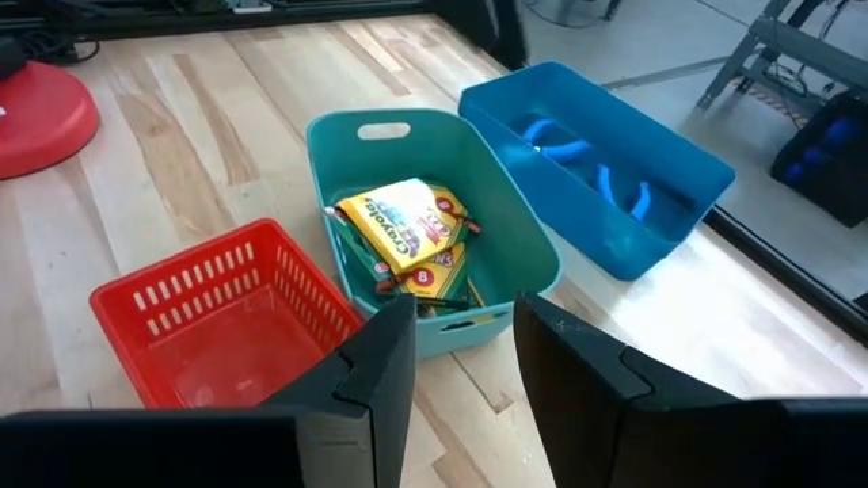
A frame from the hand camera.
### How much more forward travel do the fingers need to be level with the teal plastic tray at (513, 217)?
9.6in ahead.

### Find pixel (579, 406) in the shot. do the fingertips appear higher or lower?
In the shot, the fingertips appear higher than pixel (579, 406).

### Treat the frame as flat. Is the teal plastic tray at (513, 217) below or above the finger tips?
In the frame, the teal plastic tray at (513, 217) is above the finger tips.

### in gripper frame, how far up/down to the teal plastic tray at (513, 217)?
You'd move 2.0in down.

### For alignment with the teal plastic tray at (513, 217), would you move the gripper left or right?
Pretty sure it's right.

